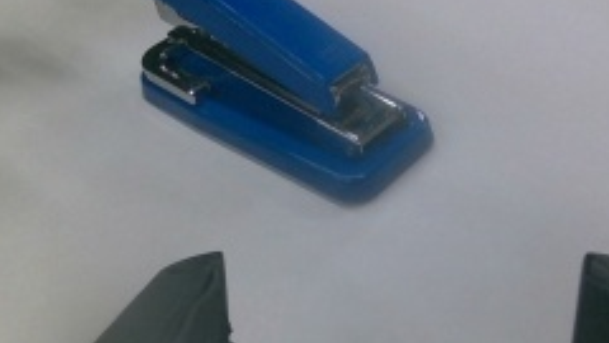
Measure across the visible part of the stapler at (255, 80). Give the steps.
Real size ≈ 6.2 cm
Edges: (214, 139), (307, 9)
Apparent size = √((307 − 214)² + (139 − 9)²) = 160 px
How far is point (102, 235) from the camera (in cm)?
19.8
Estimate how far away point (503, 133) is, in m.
0.213
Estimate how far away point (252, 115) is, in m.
0.216
